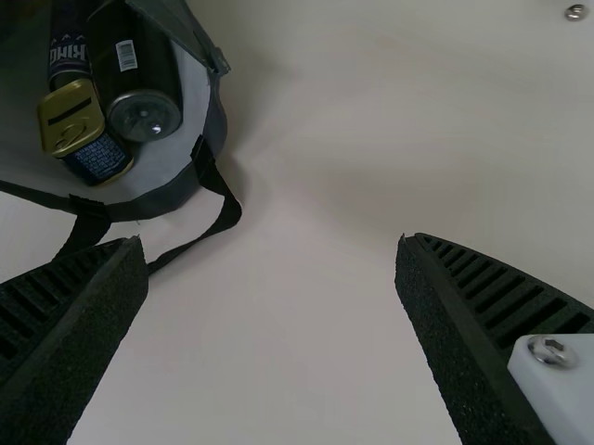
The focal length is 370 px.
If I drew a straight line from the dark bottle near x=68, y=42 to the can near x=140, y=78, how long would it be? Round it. ~13 cm
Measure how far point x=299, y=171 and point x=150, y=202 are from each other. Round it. Straight line: 13 cm.
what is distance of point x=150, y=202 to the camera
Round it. 32 cm from the camera.
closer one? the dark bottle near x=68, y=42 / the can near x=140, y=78 The can.
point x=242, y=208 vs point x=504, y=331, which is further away The more distant is point x=242, y=208.
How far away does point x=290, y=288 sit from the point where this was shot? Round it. Close to 26 cm.
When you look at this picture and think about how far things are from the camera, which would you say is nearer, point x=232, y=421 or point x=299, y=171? Point x=232, y=421 is closest.
